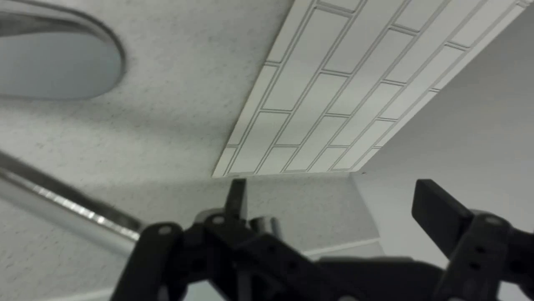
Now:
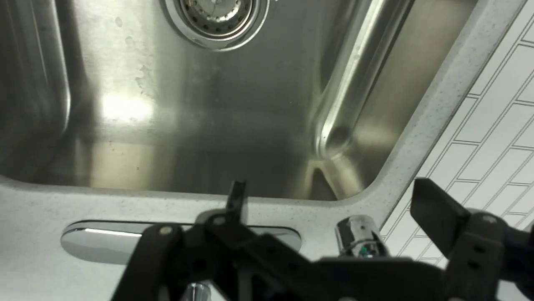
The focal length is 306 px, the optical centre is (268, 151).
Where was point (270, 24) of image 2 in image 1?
out of view
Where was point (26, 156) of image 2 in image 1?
out of view
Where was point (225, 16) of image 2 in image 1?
out of view
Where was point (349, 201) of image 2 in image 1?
out of view
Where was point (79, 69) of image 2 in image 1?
out of view
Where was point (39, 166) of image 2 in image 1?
out of view
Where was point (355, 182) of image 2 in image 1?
out of view
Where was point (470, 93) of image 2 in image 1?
out of view
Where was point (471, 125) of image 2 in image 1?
out of view
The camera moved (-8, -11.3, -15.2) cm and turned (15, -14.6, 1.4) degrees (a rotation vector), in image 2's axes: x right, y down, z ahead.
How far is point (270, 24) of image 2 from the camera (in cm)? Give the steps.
Same point in image 1: out of view, so can't triangulate
Estimated depth ≈ 36.0 cm
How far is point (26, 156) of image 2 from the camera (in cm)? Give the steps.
Same point in image 1: out of view, so can't triangulate
Estimated depth ≈ 30.7 cm
